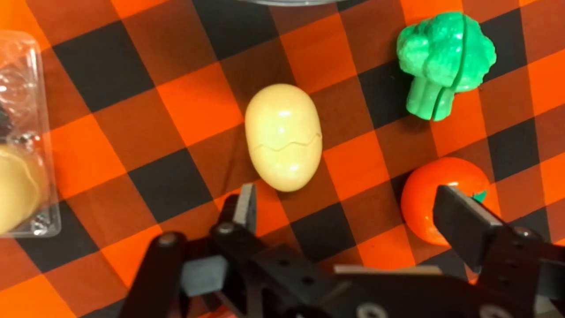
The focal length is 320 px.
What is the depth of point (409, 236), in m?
0.254
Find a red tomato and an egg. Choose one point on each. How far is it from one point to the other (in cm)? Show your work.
Red tomato: pixel (417, 203), depth ≈ 21.2 cm
Egg: pixel (284, 137), depth ≈ 17.0 cm
Gap in the image plane ≈ 9.6 cm
Depth gap = 21.2 − 17.0 = 4.2 cm
Straight-line distance = √(gap in the image plane² + depth gap²) = √(9.6² + 4.2²) = 10.5 cm
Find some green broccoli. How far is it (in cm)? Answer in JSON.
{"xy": [441, 62], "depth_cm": 17.1}
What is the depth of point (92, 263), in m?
0.216
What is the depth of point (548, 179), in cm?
26.3
